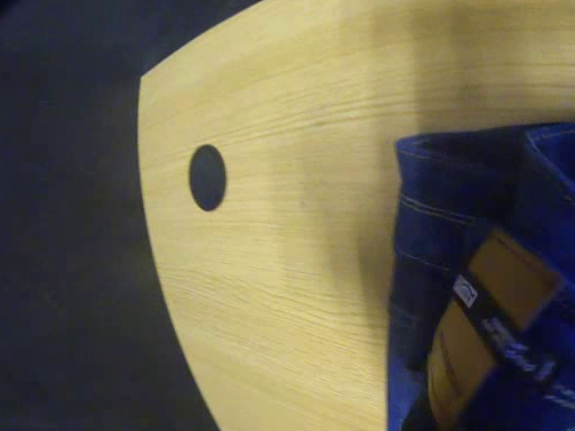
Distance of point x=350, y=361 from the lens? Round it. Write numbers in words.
twenty-two centimetres
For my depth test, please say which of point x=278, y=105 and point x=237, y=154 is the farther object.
point x=237, y=154
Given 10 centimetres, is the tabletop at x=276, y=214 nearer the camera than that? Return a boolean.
false
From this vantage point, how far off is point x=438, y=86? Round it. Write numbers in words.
sixteen centimetres
